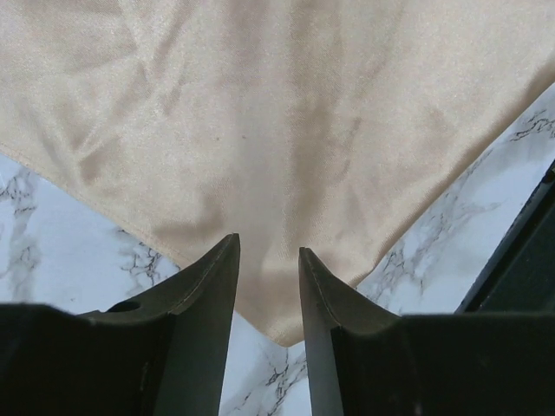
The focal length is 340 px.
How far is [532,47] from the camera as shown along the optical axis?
169 mm

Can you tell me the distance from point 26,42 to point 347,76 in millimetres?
149

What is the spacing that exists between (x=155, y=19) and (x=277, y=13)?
0.181 feet

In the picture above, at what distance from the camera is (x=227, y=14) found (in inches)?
6.03

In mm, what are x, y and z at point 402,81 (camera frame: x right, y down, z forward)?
(62, -66, 170)

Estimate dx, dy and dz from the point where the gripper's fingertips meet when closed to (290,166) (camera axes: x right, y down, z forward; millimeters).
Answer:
(12, -43, 34)

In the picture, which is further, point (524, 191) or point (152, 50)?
point (524, 191)

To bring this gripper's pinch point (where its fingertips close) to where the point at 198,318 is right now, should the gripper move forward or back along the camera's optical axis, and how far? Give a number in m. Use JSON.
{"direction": "back", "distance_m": 0.063}

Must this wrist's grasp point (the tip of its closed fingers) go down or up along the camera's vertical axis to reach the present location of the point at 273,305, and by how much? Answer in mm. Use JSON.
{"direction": "down", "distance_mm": 41}

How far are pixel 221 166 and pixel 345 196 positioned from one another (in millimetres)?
71

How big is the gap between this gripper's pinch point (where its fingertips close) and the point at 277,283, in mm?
66

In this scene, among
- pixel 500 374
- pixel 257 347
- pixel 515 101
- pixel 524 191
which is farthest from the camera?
pixel 257 347

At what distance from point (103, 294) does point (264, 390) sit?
13.1 cm

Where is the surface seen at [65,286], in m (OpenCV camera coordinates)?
(-0.127, 0.044, 0.200)

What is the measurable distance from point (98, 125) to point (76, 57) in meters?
0.031

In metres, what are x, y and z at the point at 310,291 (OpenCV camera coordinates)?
(0.009, 0.023, 0.100)

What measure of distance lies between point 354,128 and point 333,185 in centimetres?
3.3

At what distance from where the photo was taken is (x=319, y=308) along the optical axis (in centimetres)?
8.3

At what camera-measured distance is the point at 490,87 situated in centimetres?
17.5

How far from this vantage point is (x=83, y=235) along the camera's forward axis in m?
0.189

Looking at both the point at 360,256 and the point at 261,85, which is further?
the point at 360,256

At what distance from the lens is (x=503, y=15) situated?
16.2 cm

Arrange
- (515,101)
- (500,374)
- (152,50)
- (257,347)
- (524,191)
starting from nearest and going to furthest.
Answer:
(500,374) < (152,50) < (515,101) < (524,191) < (257,347)

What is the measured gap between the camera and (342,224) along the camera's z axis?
19.9 centimetres

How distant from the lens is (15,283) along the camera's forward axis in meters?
0.197

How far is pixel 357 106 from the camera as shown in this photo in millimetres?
173
